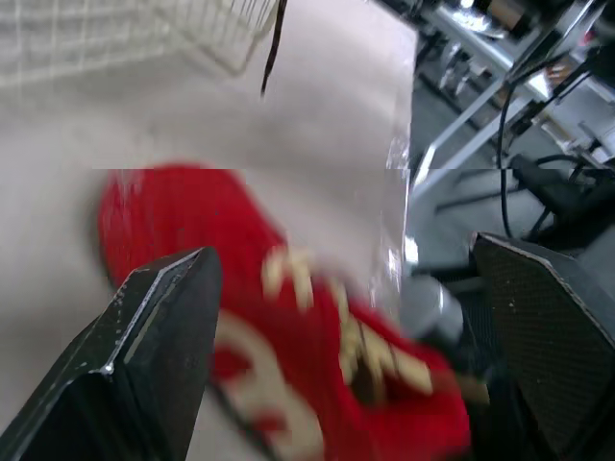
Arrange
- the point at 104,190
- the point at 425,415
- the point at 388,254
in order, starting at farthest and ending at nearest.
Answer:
the point at 388,254
the point at 104,190
the point at 425,415

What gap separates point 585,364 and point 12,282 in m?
0.153

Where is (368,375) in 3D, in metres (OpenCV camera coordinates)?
(0.018, 0.046, 0.120)

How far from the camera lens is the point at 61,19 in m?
0.201

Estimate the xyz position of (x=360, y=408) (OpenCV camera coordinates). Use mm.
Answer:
(15, 56, 117)

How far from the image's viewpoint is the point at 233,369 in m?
0.131

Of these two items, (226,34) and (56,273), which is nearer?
(56,273)

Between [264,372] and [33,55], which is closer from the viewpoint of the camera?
[264,372]

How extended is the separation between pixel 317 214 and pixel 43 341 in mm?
141

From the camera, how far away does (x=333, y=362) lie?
4.80 inches

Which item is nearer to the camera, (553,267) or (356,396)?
(553,267)

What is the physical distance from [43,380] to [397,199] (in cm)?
24.4

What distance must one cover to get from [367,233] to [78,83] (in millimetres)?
174

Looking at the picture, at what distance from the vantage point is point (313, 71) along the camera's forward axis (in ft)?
1.090

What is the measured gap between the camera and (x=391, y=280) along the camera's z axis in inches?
8.57

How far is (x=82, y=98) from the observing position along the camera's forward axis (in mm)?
182

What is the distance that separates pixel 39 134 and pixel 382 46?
0.425 meters

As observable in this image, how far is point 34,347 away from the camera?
11.3 centimetres

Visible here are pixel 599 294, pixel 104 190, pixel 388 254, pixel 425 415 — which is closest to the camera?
pixel 599 294

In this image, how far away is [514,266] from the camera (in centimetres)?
8.2

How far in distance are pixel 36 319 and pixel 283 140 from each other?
0.169 metres

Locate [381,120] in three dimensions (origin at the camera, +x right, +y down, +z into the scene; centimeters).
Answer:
(6.3, -9.7, 34.2)

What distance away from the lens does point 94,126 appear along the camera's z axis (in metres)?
0.176
